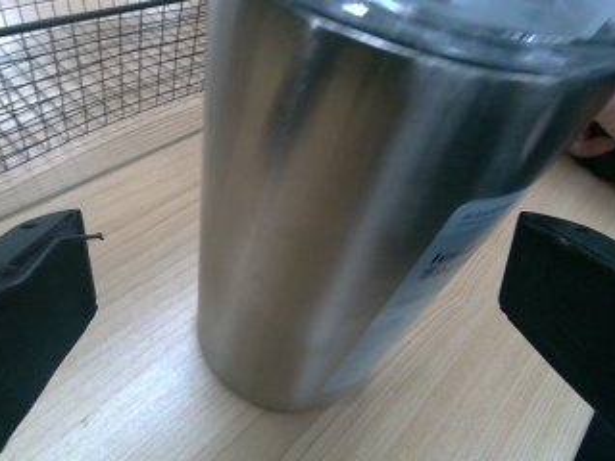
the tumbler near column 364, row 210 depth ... 3.5 in
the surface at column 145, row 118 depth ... 11.0 in
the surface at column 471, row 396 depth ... 7.9 in
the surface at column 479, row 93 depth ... 2.7 in
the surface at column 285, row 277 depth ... 4.4 in
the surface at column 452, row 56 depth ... 2.6 in
